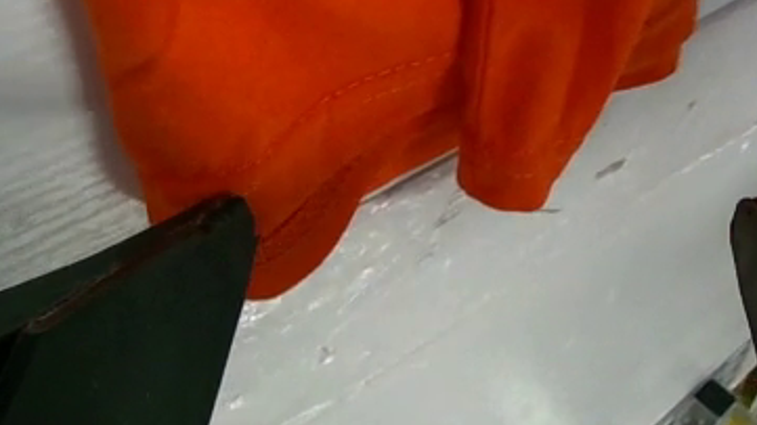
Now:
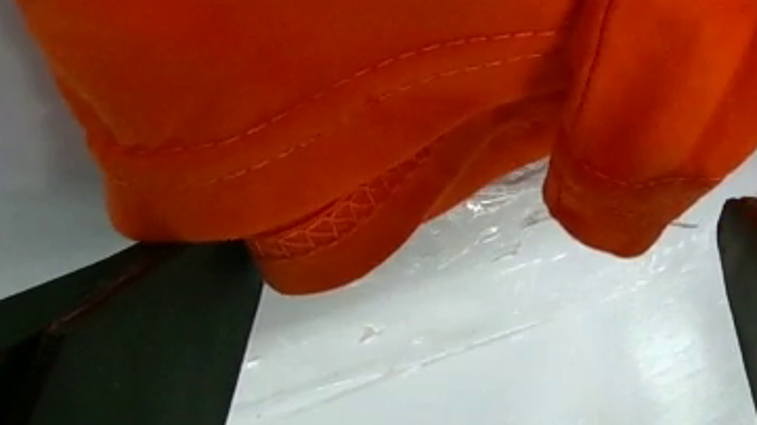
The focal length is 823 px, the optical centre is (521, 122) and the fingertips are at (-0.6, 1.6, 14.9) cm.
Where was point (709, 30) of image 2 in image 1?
[554, 32]
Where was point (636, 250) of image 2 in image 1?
[532, 207]
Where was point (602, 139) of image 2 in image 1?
[498, 124]
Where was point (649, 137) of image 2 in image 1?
[528, 117]
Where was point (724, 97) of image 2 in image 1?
[571, 79]
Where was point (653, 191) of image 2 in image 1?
[538, 158]
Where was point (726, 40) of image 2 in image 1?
[565, 38]
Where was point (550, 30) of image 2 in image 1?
[448, 52]
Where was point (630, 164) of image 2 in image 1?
[520, 138]
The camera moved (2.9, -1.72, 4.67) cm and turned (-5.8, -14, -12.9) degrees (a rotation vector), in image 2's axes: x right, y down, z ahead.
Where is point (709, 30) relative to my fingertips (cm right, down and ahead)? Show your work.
In image 1: (554, 32)
Lens distortion: small
Without the rotation = (554, 32) rotated by (5.8, 14, 12.9) degrees = (793, -25)
Parallax in x = 793 - 709 = 84 px
Pixels from centre = 793 - 521 = 272 px
Depth = (focal length * move right - pixels from centre * move ahead) / parallax = (823 * 2.9 - 272 * 4.67) / 84 = (2386.7 - 1270.24) / 84 = 1116.46 / 84 = 13.3 cm
Right of the camera = (x - centre x) * depth / focal length = (709 - 521) * 13.3 / 823 = 3.0 cm
Down from the camera = (y - centre y) * depth / focal length = (30 - 122) * 13.3 / 823 = -1.5 cm
Offset = (right, down, depth) - fingertips = (3.0, -1.5, 13.3) - (-0.6, 1.6, 14.9) = (3.6, -3.1, -1.6) cm
If I closed now, would that point be between the fingertips? no
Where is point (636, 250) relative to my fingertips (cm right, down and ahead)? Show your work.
In image 1: (532, 207)
Lens distortion: small
Without the rotation = (532, 207) rotated by (5.8, 14, 12.9) degrees = (725, 148)
Parallax in y = 148 - 250 = -102 px
Pixels from centre = 148 - 122 = 26 px
Depth = (focal length * move down - pixels from centre * move ahead) / parallax = (823 * (-1.72) - 26 * 4.67) / (-102) = (-1415.56 - 121.42) / (-102) = -1536.98 / (-102) = 15.1 cm
Right of the camera = (x - centre x) * depth / focal length = (636 - 521) * 15.1 / 823 = 2.1 cm
Down from the camera = (y - centre y) * depth / focal length = (250 - 122) * 15.1 / 823 = 2.3 cm
Offset = (right, down, depth) - fingertips = (2.1, 2.3, 15.1) - (-0.6, 1.6, 14.9) = (2.7, 0.7, 0.2) cm
If I closed now, would that point be between the fingertips? maybe
